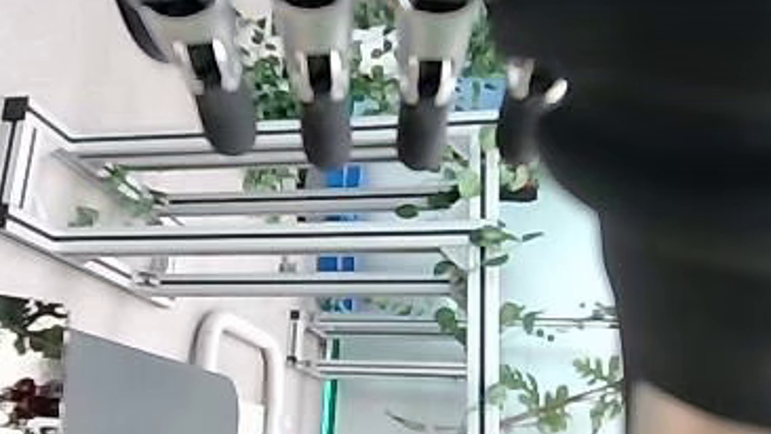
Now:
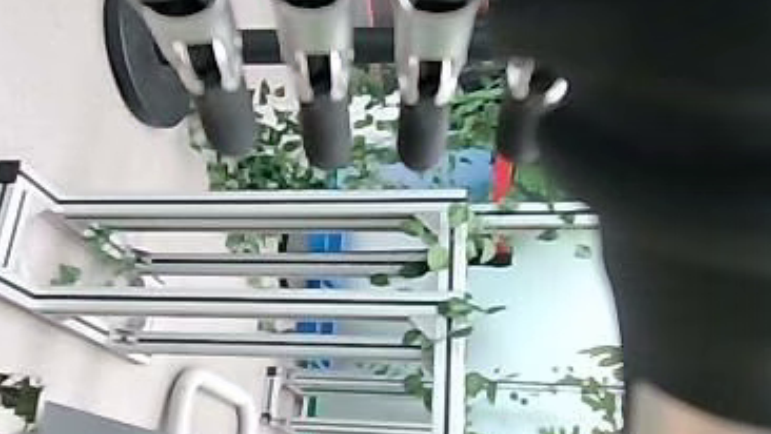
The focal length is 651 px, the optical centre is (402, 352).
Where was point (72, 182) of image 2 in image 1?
[83, 119]
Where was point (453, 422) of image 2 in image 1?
[489, 353]
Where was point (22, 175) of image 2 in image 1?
[31, 112]
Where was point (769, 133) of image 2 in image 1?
on the gripper
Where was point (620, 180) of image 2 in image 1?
on the gripper
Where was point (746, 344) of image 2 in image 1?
on the gripper
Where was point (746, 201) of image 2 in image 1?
on the gripper
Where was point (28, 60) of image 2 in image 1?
out of view
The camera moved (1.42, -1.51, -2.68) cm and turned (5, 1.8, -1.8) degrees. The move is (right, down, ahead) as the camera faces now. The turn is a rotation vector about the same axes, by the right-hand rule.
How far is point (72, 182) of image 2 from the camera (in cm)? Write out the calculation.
Match in image 1: (83, 119)
Lens distortion: small
Without the rotation = (83, 119) rotated by (-5, -1.8, 1.8) degrees = (73, 168)
Disparity in y = 168 − 182 = -14 px
Pixels from centre = 168 − 352 = -184 px
Depth = (focal length × move down − pixels from centre × move ahead) ÷ disparity = (651 × (-1.51) − (-184) × (-2.68)) ÷ (-14) = (-983.01 − 493.12) ÷ (-14) = -1476.13 ÷ (-14) = 105.4 cm
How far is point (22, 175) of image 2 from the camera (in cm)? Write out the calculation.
Match in image 1: (31, 112)
Lens distortion: small
Without the rotation = (31, 112) rotated by (-5, -1.8, 1.8) degrees = (21, 159)
Disparity in y = 159 − 175 = -16 px
Pixels from centre = 159 − 352 = -193 px
Depth = (focal length × move down − pixels from centre × move ahead) ÷ disparity = (651 × (-1.51) − (-193) × (-2.68)) ÷ (-16) = (-983.01 − 517.24) ÷ (-16) = -1500.25 ÷ (-16) = 93.8 cm
